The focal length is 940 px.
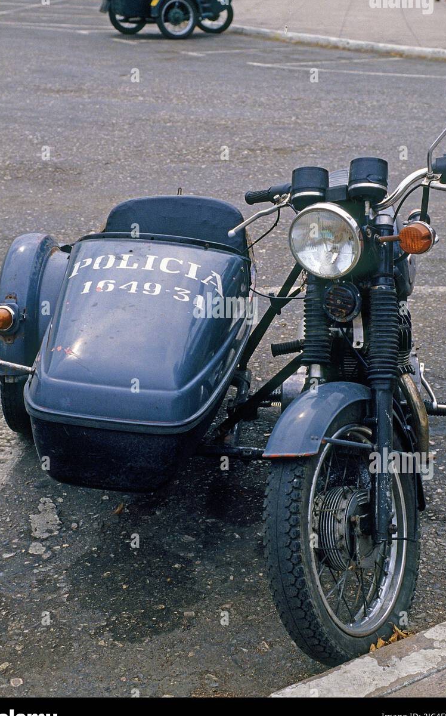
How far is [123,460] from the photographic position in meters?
3.26

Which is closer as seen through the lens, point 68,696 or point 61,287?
point 68,696

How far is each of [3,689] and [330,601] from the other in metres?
1.13

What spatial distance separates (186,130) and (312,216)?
26.5 ft

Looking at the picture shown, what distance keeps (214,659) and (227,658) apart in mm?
44

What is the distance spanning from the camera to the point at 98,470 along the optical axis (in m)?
3.30

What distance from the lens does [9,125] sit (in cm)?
1092

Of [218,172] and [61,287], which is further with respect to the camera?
[218,172]

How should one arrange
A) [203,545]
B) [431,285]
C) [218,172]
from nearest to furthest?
[203,545], [431,285], [218,172]

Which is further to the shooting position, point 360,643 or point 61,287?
point 61,287

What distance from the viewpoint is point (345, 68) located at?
15.0m

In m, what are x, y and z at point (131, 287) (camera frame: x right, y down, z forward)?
(-0.35, -0.27, 3.58)

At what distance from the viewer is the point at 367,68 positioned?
15.1m

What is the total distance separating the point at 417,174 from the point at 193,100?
956 centimetres

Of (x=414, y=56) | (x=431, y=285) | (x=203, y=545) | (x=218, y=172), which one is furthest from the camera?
(x=414, y=56)

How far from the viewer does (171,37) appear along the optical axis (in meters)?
18.3

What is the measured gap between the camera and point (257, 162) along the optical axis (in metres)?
9.39

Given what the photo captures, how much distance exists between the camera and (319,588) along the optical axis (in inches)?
113

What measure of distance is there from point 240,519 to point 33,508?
0.88 m

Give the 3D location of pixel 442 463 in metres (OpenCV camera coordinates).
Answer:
(1.02, 0.49, 4.40)

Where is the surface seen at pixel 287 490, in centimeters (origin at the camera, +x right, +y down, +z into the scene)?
(20, 40, 287)

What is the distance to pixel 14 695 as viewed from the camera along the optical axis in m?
2.97

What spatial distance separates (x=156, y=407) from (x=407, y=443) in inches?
35.6
